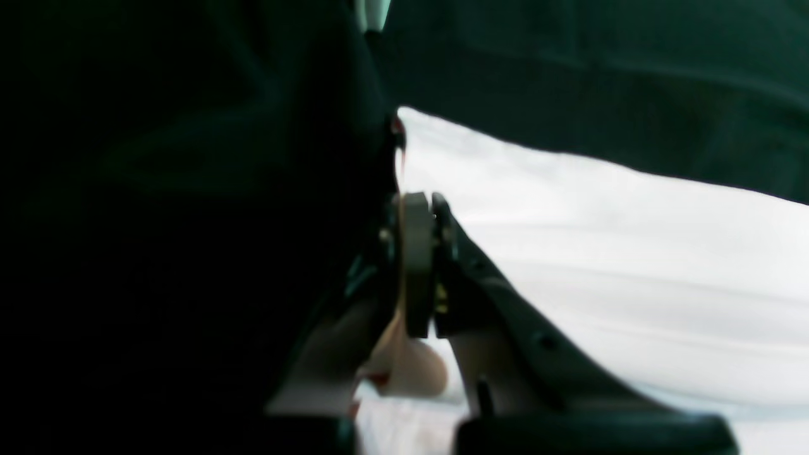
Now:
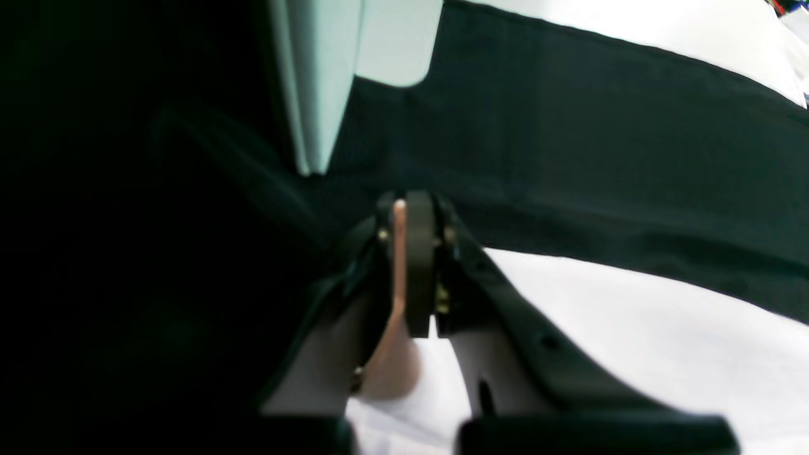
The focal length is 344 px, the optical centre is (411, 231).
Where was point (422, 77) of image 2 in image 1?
out of view
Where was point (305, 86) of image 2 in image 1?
out of view
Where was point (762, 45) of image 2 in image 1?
out of view
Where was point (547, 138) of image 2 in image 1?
[624, 3]
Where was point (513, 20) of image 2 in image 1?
out of view
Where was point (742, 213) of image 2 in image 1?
out of view
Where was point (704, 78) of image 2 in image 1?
out of view
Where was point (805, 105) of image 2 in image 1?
out of view
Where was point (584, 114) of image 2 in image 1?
out of view
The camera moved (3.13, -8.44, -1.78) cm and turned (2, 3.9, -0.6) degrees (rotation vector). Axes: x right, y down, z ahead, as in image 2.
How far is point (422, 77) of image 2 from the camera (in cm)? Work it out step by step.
In image 1: out of view, so can't triangulate
Estimated depth ≈ 29.9 cm
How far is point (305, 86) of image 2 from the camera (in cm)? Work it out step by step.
In image 1: out of view, so can't triangulate
Estimated depth ≈ 17.7 cm
